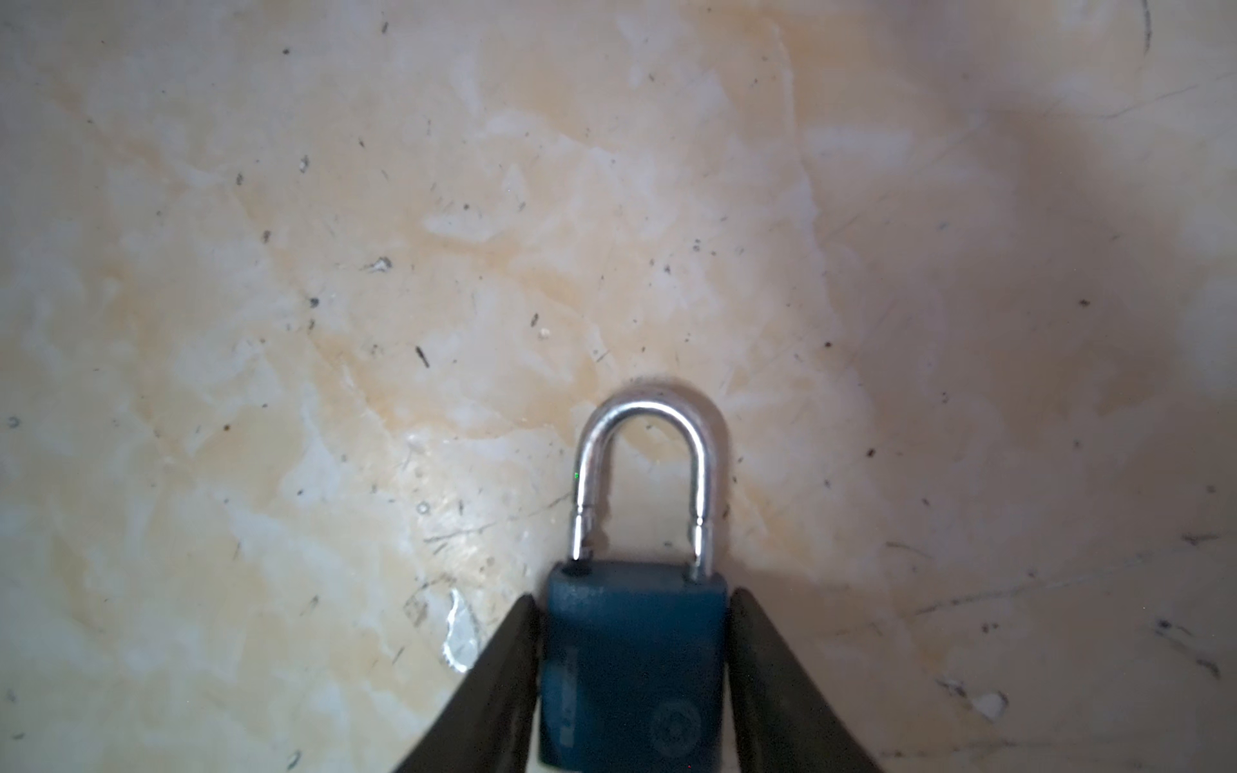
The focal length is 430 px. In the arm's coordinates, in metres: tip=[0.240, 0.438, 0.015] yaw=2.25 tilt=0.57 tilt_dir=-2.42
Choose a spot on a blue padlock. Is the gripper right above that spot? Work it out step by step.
Blue padlock: at (632, 662)
Going straight down, the gripper lands at: (621, 625)
Offset right in the image ≈ 0.002 m
Offset up in the image ≈ -0.003 m
Image right, in the arm's axes = (cos(yaw), sin(yaw)) = (cos(2.25), sin(2.25)) = (-0.628, 0.778)
Image up, in the arm's axes = (-sin(yaw), cos(yaw)) = (-0.778, -0.628)
Move = offset right × image right + offset up × image up = 0.002 × (-0.628, 0.778) + (-0.003) × (-0.778, -0.628) = (0.001, 0.003) m
Target = tip + move = (0.240, 0.438) + (0.001, 0.003) = (0.241, 0.441) m
Distance to move = √(0.001² + 0.003²) = 0.003 m
Lined up (within 0.02 m)? 0.003 < 0.02, so yes
